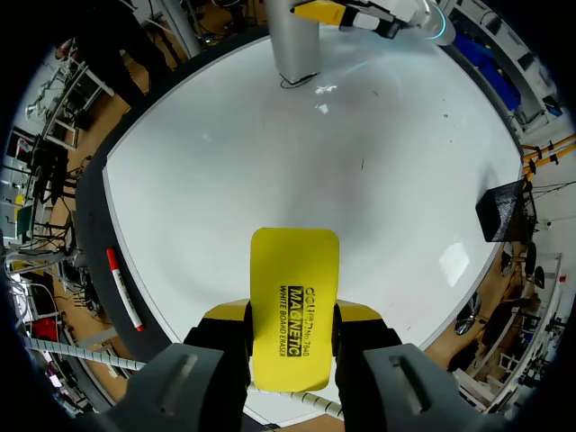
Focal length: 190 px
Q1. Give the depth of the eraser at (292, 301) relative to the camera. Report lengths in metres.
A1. 0.091 m.

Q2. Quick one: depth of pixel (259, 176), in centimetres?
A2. 20.7 cm.

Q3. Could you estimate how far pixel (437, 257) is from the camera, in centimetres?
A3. 19.1 cm.

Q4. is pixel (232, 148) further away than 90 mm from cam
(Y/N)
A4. Y.

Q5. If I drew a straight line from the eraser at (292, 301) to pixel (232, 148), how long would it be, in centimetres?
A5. 19.2 cm.

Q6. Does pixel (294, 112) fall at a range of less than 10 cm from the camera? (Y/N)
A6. N.

